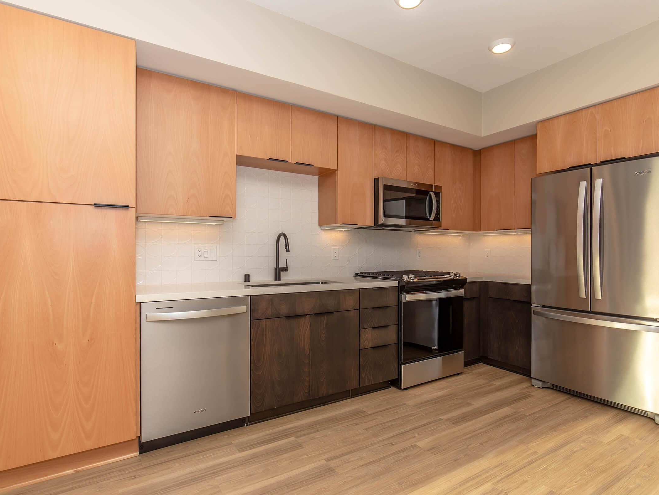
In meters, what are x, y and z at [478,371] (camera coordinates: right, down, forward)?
(1.45, 1.21, 3.59)

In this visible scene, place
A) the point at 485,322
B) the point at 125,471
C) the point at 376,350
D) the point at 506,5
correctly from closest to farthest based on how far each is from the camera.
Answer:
1. the point at 125,471
2. the point at 506,5
3. the point at 376,350
4. the point at 485,322

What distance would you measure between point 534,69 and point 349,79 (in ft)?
5.56

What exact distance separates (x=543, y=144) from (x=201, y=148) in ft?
9.23

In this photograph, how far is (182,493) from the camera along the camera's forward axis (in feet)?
5.82

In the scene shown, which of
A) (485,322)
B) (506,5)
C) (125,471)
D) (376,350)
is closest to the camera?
(125,471)

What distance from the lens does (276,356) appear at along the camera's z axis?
2.52 m

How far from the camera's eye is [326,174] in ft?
10.6

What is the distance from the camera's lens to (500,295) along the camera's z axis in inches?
142

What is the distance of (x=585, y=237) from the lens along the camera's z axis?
9.00 feet

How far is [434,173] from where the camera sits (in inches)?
148

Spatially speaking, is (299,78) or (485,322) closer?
(299,78)

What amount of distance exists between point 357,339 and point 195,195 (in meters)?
1.58

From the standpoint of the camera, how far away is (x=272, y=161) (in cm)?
280

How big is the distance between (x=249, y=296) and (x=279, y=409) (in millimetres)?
849

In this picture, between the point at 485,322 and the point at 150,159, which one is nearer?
the point at 150,159

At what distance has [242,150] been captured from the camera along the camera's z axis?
2.65 meters

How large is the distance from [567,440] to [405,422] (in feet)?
3.21

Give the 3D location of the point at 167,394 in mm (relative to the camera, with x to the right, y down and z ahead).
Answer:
(-928, 844, 2159)

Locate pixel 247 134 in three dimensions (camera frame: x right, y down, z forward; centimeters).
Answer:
(-58, -80, 267)

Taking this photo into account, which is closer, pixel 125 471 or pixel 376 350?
pixel 125 471

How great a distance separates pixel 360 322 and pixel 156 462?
5.16 ft

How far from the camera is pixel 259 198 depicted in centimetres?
305
